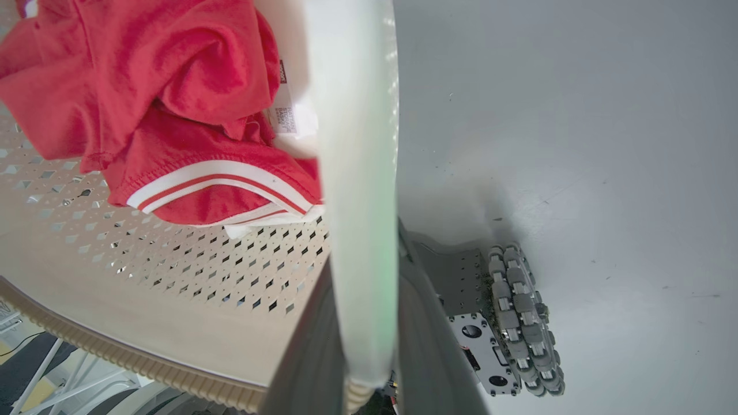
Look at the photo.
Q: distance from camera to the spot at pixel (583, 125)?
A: 36.1 cm.
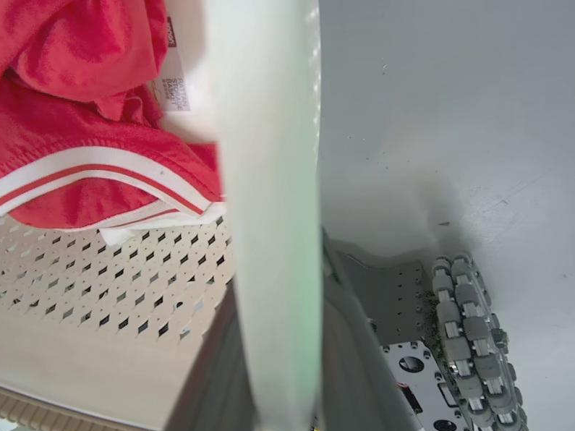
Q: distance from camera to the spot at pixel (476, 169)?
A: 41.4 cm.
